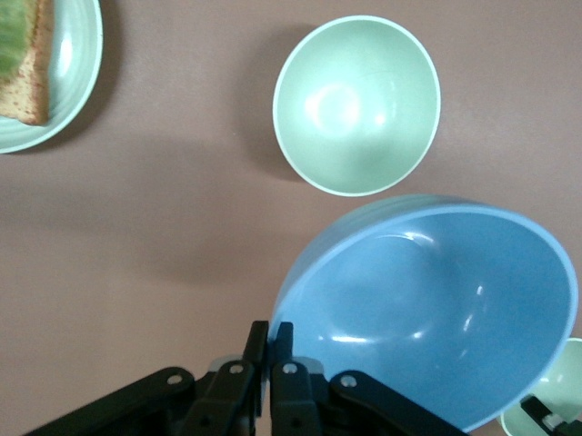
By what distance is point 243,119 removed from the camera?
12.42 inches

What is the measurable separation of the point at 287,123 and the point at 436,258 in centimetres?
16.6

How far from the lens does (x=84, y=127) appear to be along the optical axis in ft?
0.98

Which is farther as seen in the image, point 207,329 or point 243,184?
point 207,329

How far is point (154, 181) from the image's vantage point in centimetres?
32.0

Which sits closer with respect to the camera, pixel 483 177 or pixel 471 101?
pixel 471 101

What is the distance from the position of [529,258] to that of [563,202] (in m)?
0.32

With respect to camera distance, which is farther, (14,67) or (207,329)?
(207,329)

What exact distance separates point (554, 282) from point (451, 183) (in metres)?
0.23

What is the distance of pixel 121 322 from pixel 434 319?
11.97 inches

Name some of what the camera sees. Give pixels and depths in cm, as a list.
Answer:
- blue bowl (436, 309): 19.2 cm
- paler mint-green bowl (356, 105): 31.7 cm
- green plate (76, 54): 27.1 cm

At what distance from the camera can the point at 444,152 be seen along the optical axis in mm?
353

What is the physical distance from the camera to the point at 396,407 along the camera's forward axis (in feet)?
0.32

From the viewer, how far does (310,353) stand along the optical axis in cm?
18.4

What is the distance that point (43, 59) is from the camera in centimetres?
26.4

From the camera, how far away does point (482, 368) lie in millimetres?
175

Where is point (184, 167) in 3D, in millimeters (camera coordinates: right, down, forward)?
(-100, -50, 320)

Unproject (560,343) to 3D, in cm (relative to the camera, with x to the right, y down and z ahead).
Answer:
(11.3, 5.2, 14.9)
